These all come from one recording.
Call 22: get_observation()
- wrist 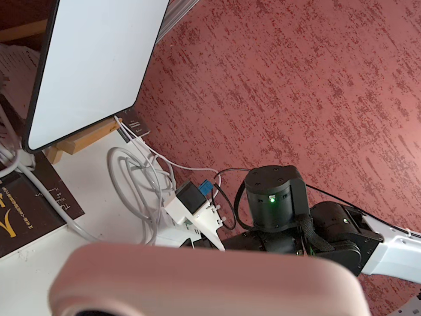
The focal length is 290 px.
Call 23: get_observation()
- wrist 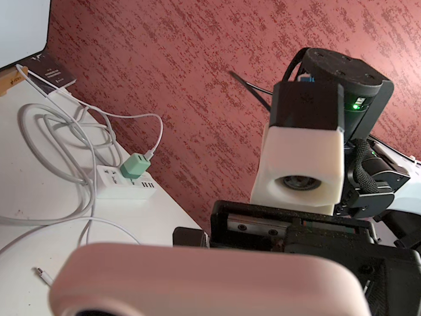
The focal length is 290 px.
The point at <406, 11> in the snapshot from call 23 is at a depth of 25.4 inches.
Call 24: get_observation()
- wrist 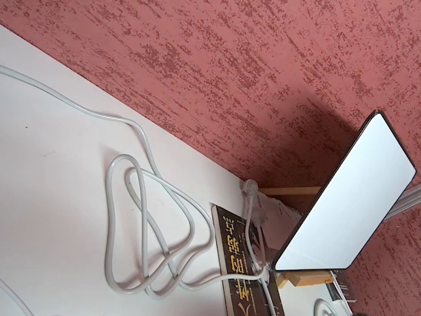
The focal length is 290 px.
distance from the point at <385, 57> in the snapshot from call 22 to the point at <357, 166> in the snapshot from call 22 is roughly 10.0 inches
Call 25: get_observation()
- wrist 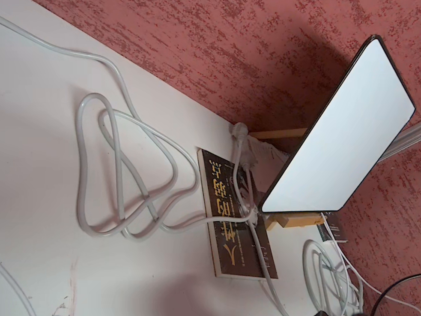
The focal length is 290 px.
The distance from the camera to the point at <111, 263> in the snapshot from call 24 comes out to 13.2 inches.
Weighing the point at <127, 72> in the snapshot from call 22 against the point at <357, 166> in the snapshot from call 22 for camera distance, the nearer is the point at <127, 72> in the snapshot from call 22.
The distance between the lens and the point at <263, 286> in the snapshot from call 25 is 19.0 inches.
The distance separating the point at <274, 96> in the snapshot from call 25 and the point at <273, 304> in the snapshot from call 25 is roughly 15.3 inches.
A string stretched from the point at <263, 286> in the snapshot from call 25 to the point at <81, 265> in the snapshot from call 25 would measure 12.2 inches.
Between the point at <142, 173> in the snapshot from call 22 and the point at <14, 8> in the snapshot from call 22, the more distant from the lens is the point at <142, 173> in the snapshot from call 22.
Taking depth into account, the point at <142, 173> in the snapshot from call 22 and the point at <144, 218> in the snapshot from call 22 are 5.1 inches apart.
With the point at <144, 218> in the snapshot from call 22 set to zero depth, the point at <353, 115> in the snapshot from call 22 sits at 6.5 inches.
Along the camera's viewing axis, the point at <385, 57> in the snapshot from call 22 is 27.6 inches out.
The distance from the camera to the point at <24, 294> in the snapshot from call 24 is 10.2 inches.
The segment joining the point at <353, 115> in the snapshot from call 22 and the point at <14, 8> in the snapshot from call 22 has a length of 29.2 inches.
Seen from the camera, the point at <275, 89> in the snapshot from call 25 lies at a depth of 24.4 inches.
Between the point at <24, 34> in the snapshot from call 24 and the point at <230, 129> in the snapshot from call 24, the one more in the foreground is the point at <24, 34> in the snapshot from call 24.
